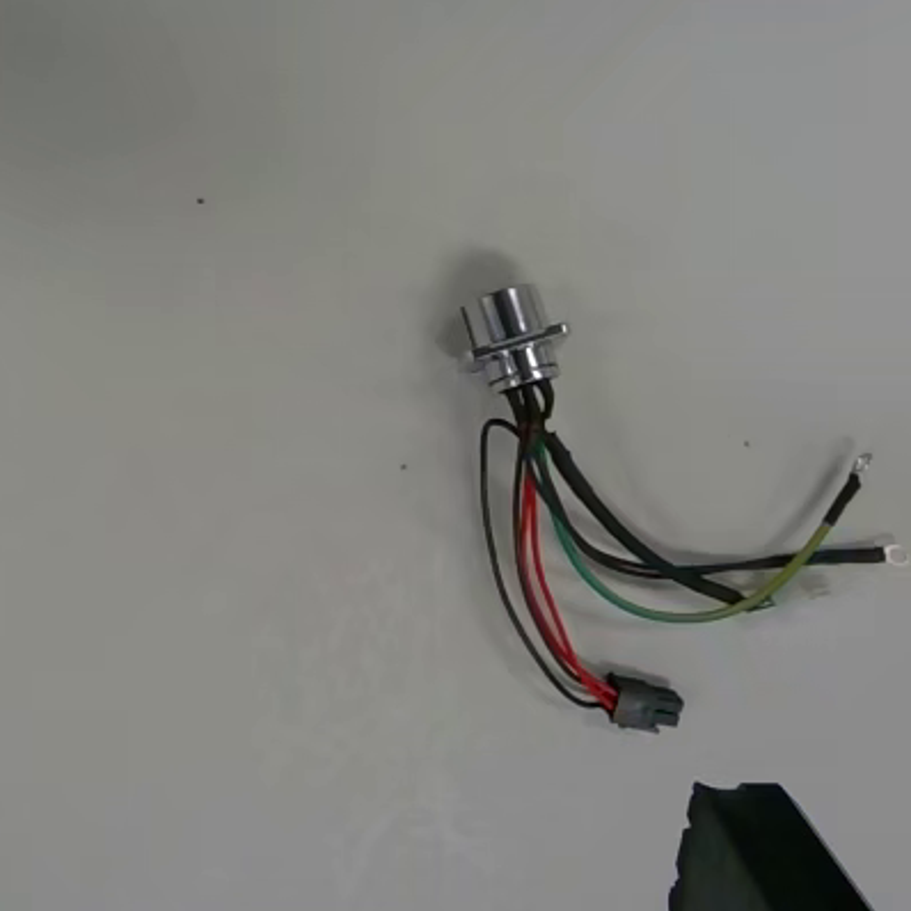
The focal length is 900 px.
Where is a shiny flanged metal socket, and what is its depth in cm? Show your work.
Position in the image: (511, 337)
Endpoints: (500, 289), (527, 384)
Size in the image = √((527 - 500)² + (384 - 289)²) = 99 px
Actual size ≈ 3.2 cm
Distance = focal length × actual size / size in the image = 900 × 3.2 / 99 = 29.1 cm
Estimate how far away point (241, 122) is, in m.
0.285
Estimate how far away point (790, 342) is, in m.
0.310
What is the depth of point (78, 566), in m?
0.298
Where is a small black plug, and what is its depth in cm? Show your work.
Position in the image: (637, 703)
Endpoints: (636, 728), (647, 683)
Size in the image = √((647 - 636)² + (728 - 683)²) = 46 px
Actual size ≈ 1.6 cm
Distance = focal length × actual size / size in the image = 900 × 1.6 / 46 = 31.3 cm
